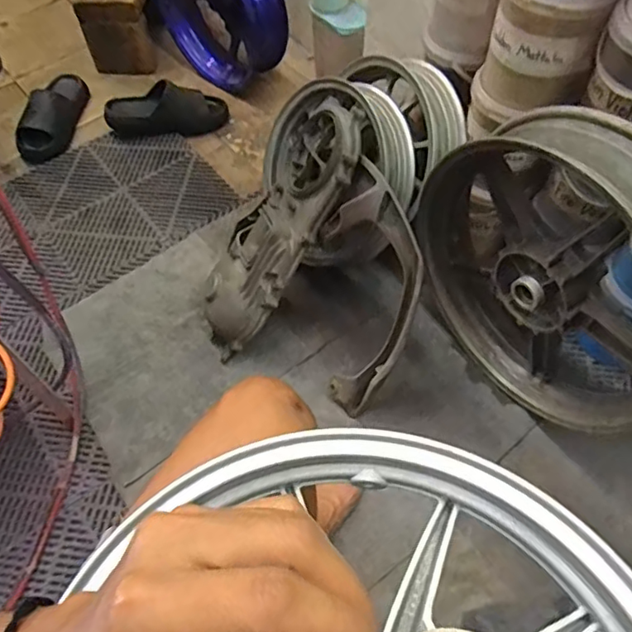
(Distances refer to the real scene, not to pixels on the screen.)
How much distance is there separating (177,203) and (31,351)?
0.440 meters

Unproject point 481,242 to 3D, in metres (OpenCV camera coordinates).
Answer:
(0.311, -0.136, 1.091)

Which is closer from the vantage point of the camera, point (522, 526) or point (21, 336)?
point (522, 526)

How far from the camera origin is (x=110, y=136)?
4.466 ft

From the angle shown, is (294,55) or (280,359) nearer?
(280,359)

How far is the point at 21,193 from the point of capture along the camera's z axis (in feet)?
4.238

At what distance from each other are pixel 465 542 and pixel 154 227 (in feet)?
2.835

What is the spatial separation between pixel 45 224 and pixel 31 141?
0.886ft

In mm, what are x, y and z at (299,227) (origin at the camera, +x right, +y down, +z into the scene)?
(-28, -139, 915)

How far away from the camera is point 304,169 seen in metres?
0.936

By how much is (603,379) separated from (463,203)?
1.292 feet

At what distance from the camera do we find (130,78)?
1525 millimetres

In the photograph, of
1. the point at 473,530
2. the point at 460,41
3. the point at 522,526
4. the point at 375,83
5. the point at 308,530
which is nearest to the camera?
the point at 308,530

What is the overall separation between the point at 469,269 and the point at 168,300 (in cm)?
57.1

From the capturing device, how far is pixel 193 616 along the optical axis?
163mm

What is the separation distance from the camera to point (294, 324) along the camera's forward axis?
1.067 meters

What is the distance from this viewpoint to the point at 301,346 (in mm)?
1040

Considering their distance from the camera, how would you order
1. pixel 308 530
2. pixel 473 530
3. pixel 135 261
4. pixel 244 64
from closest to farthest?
pixel 308 530, pixel 473 530, pixel 135 261, pixel 244 64

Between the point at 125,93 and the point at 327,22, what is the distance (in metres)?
0.528

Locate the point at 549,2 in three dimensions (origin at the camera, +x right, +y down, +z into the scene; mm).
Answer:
(305, -408, 773)

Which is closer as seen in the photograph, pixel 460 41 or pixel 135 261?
pixel 460 41

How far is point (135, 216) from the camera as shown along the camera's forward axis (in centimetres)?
124.7

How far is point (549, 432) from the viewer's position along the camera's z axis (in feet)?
3.129
